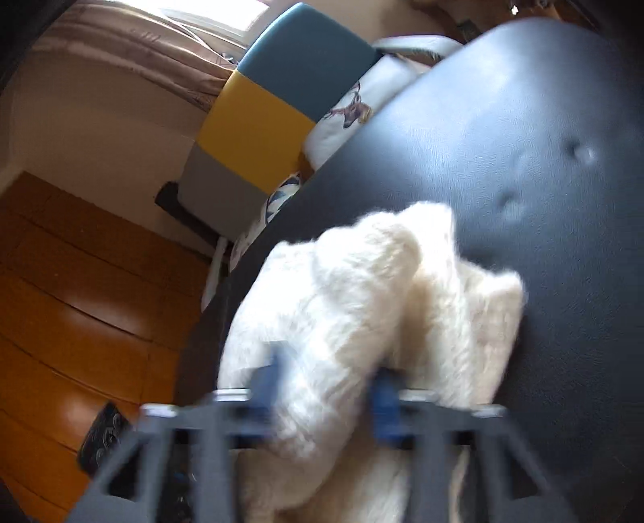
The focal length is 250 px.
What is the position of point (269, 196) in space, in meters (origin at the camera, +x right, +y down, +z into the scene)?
(-0.224, -0.374, 1.037)

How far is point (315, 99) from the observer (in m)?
0.72

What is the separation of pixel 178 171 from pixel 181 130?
0.26 metres

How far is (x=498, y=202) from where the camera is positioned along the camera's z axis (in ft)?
0.50

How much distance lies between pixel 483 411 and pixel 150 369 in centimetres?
151.6

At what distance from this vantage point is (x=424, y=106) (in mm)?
268

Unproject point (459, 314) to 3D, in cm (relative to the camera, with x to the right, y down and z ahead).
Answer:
(5.8, 1.3, 9.1)

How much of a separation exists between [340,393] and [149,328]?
1541 millimetres

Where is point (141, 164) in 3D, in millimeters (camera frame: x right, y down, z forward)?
(-1072, -707, 1085)

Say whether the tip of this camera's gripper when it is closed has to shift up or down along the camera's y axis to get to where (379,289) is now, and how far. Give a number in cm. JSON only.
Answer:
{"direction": "up", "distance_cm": 3.4}

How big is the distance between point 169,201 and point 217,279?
1.919 ft

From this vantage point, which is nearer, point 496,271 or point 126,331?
point 496,271

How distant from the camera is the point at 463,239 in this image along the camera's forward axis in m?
0.17

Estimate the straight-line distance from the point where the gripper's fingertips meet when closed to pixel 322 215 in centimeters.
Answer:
29.9

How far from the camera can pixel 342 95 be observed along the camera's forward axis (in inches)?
27.41

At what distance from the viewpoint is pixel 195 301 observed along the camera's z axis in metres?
1.50

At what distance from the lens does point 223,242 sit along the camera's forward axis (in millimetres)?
1270

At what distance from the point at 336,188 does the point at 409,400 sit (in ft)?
1.22

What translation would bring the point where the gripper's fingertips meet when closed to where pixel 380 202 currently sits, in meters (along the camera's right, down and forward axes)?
(0.071, -0.130, 0.149)

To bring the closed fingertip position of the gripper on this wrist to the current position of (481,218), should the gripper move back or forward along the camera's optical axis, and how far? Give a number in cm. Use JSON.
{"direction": "forward", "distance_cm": 3.4}

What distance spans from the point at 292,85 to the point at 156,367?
1.52 meters

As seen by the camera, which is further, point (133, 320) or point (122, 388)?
point (133, 320)

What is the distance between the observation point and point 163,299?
135.3 centimetres

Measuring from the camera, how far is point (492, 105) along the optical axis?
0.557ft

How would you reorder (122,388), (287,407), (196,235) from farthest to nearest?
(196,235) → (122,388) → (287,407)

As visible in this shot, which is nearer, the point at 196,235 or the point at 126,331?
the point at 126,331

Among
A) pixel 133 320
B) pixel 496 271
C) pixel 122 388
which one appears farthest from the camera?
pixel 133 320
